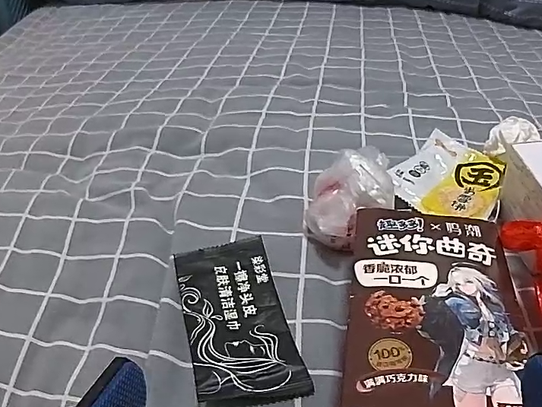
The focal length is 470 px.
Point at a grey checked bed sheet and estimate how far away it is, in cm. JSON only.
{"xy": [33, 190], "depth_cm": 35.5}
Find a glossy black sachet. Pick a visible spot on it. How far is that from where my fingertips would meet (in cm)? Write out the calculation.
Where the fingertips would meet: at (329, 356), depth ≈ 13.1 cm
Glossy black sachet: at (236, 320), depth ≈ 26.5 cm
Ahead = object depth − fingertip depth = 26.5 − 13.1 = 13.4 cm
Right of the fingertips ≈ -5.4 cm
Down from the fingertips ≈ 1.5 cm
Total distance = √(ahead² + right² + down²) = √(13.4² + (-5.4)² + 1.5²) = 14.5 cm
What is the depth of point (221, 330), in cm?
25.7
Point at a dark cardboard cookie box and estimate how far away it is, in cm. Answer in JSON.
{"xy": [430, 327], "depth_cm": 21.7}
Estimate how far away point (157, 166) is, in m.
0.385
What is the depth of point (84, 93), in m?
0.512
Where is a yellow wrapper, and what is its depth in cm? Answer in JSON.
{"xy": [457, 180], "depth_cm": 37.2}
